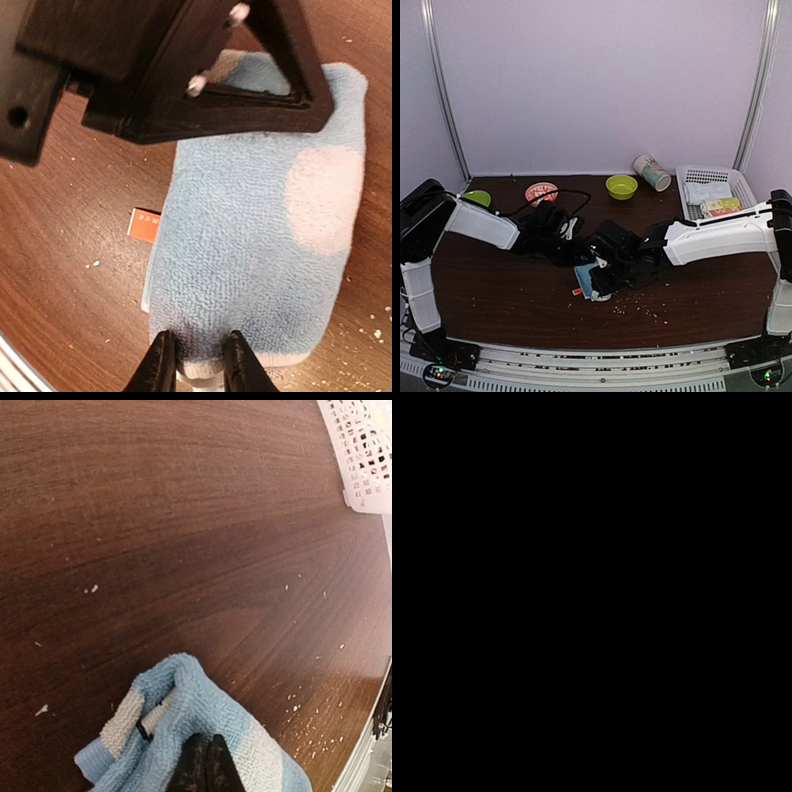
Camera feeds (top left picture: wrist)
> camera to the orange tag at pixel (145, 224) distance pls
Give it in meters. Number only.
0.15
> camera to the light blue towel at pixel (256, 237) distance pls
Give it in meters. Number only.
0.10
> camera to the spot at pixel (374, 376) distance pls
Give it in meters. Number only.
0.12
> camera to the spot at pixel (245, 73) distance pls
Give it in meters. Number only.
0.11
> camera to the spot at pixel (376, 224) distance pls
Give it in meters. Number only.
0.12
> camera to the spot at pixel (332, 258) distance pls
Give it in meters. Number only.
0.10
